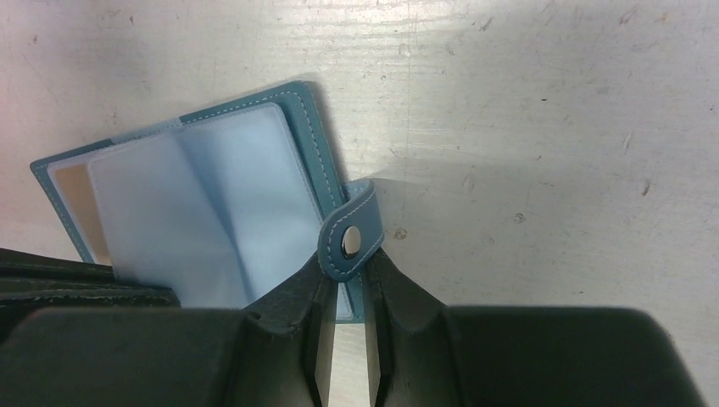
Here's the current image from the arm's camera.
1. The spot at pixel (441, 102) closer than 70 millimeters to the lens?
No
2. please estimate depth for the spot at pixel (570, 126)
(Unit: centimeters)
Estimated at 11.5 centimeters.
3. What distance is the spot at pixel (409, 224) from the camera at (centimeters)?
It's 14.2 centimeters away.
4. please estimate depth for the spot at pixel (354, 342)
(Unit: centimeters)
Roughly 17.2 centimeters from the viewpoint.
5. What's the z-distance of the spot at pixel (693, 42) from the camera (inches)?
Around 3.9 inches.
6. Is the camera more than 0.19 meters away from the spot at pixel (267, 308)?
No
